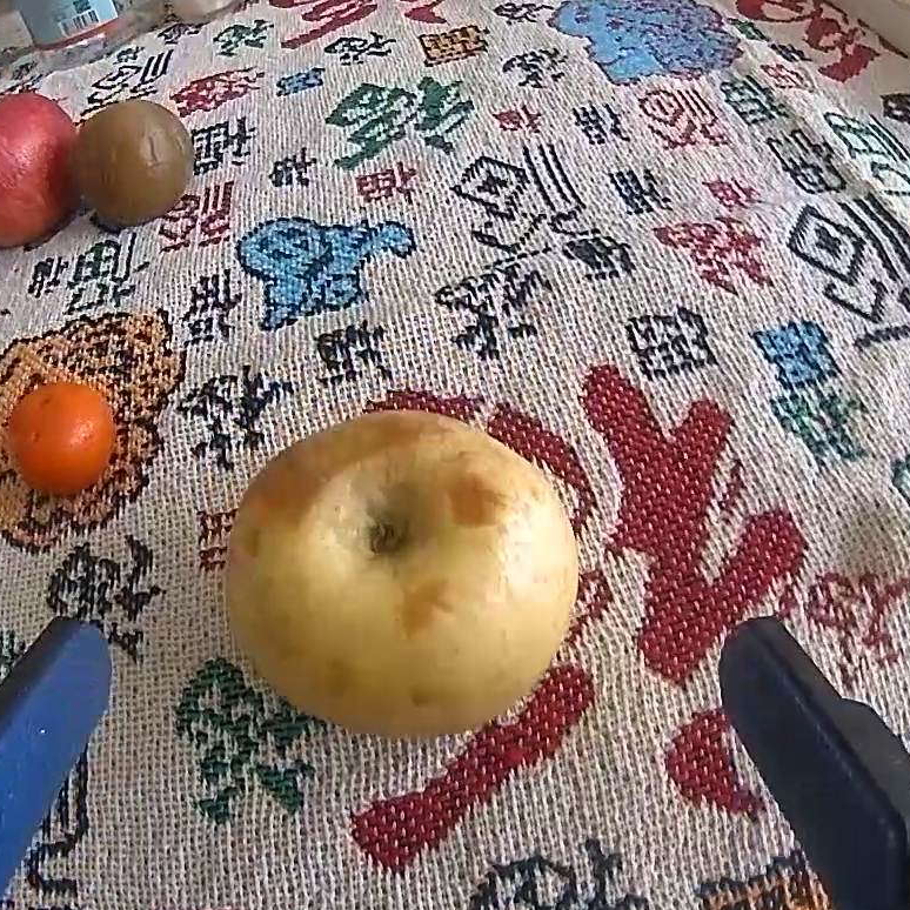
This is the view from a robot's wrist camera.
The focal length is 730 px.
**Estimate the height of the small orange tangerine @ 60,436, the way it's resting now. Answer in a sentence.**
I'd say 24 millimetres.

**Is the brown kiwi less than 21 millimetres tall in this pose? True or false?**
False.

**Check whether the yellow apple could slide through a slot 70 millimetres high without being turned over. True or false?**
True.

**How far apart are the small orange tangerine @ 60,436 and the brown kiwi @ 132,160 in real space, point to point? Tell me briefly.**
Somewhere around 116 millimetres.

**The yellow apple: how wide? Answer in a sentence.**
My estimate is 63 millimetres.

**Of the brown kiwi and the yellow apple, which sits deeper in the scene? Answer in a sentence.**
The brown kiwi is further away.

